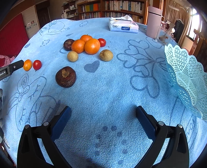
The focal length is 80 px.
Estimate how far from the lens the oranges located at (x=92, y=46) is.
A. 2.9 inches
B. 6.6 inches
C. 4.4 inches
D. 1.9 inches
B
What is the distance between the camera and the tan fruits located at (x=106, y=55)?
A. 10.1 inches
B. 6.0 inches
B
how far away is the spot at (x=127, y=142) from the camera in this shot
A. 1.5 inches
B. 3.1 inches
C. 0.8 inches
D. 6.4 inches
B
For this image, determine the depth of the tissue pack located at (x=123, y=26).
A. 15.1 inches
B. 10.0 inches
B
